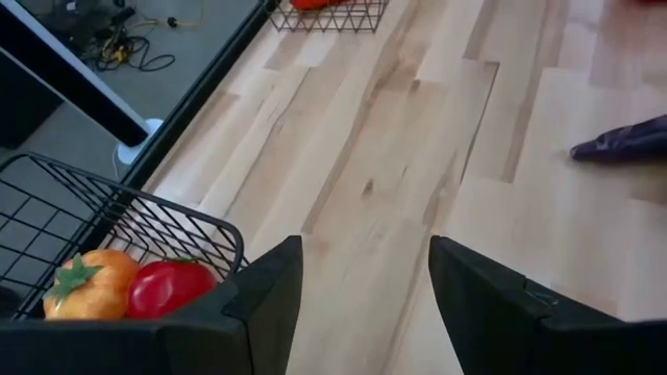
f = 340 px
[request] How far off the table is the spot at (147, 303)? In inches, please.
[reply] 2.6 in
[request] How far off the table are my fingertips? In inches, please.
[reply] 7.6 in
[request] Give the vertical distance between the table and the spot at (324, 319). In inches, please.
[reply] 0.0 in
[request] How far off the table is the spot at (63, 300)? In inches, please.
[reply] 2.7 in
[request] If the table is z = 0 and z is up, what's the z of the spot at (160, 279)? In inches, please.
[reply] 2.6 in
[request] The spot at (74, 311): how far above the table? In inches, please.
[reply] 2.5 in
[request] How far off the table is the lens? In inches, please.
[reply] 11.7 in
